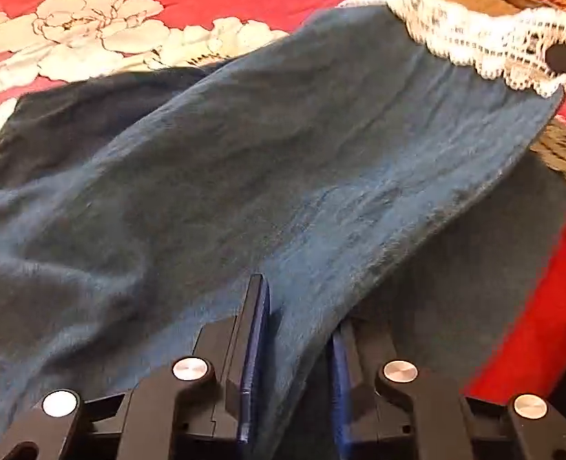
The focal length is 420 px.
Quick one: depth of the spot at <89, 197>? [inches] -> 5.9 inches
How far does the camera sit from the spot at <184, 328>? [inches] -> 5.3 inches
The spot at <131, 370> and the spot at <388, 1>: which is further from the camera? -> the spot at <388, 1>
